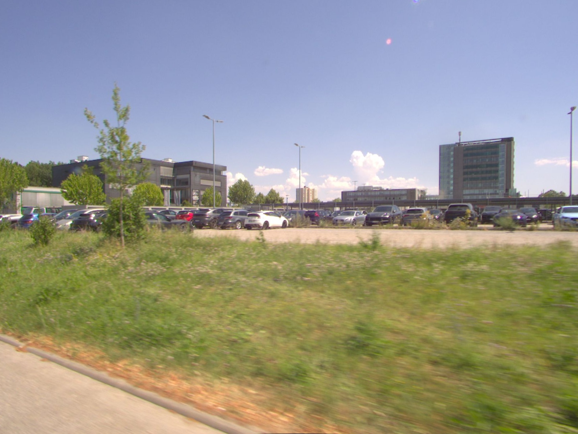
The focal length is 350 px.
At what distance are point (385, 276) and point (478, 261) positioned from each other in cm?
198

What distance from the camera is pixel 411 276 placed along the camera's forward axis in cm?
649

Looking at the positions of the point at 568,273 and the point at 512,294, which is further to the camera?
the point at 568,273

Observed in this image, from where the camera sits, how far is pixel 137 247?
1021 centimetres

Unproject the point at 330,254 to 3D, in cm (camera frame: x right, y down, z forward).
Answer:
(106, 91, 904)

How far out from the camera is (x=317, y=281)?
21.4 feet

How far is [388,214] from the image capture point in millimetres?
26506

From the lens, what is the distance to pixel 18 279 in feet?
26.6

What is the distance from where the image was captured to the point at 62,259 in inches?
378

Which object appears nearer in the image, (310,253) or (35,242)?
(310,253)

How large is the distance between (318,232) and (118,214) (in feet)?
44.0

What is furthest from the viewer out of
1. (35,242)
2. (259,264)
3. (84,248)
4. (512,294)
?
(35,242)

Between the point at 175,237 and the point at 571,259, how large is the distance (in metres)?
9.48

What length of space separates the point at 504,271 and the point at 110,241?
32.3 feet

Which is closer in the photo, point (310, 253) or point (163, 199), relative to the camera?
point (310, 253)

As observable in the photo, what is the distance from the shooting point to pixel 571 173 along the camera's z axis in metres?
32.7

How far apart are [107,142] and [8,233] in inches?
498

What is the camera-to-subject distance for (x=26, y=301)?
245 inches

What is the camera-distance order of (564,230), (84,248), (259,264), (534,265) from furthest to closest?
(564,230)
(84,248)
(259,264)
(534,265)

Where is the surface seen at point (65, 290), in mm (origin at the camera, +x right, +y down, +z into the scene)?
(-3993, 1264, 6426)

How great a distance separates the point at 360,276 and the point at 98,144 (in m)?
7.73

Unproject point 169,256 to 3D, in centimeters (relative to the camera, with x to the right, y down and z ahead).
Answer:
(-312, 100, 938)

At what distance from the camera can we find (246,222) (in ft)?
85.7
